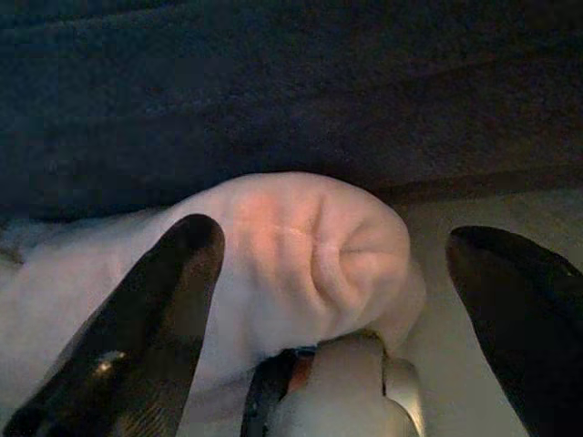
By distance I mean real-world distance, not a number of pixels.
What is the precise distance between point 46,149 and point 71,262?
66mm

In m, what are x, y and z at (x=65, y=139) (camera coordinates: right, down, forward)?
(-0.094, -0.032, 0.153)

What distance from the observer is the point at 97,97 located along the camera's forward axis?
0.13 meters

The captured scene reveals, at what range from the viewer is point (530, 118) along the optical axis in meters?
0.14

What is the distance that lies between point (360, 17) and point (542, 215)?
16.05 inches

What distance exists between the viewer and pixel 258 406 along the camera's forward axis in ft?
0.58

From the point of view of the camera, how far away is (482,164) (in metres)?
0.17

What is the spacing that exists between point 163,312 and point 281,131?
0.330 feet

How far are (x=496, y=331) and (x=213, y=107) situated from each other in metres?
0.11

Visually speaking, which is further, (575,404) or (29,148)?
(29,148)

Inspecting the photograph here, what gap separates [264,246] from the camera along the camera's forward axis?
13.3 cm

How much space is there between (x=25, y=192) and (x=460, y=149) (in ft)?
0.76

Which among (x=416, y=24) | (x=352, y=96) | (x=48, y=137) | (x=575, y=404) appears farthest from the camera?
(x=48, y=137)

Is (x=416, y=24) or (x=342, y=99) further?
(x=342, y=99)

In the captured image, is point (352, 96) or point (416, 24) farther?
point (352, 96)

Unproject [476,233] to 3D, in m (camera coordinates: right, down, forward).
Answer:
(0.048, 0.005, 0.093)

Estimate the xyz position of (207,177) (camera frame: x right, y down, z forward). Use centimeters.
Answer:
(-4.1, -1.9, 18.1)

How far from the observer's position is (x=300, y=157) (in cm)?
16.4

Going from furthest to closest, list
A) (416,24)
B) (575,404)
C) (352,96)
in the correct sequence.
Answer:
(352,96) → (416,24) → (575,404)

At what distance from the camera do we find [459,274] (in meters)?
0.10

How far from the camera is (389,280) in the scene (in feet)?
0.47

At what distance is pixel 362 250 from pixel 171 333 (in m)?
0.09

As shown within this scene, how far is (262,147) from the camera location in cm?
15.8
